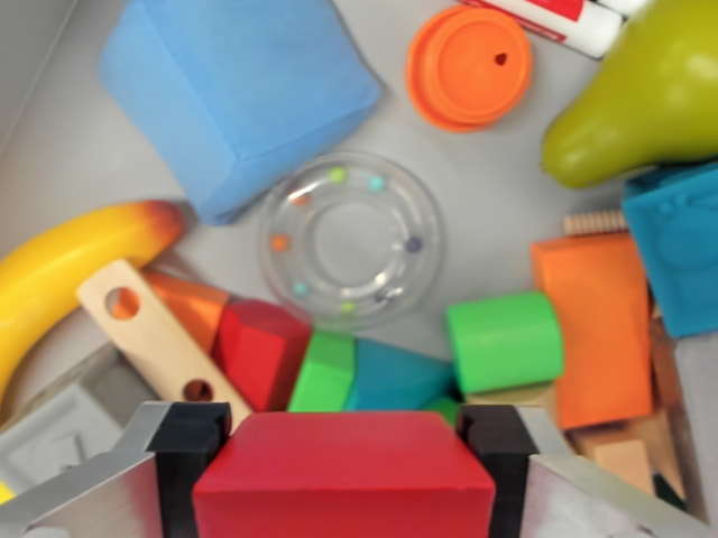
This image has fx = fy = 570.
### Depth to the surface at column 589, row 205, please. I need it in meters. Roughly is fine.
That's 0.27 m.

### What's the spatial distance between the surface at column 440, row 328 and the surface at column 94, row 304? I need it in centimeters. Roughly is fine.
About 16 cm, straight-line.

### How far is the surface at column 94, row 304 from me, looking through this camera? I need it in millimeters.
I'd estimate 233 mm.

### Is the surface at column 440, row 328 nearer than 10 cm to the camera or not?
no

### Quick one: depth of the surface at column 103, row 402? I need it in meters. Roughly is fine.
That's 0.21 m.

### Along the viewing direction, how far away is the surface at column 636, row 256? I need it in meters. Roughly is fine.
It's 0.25 m away.

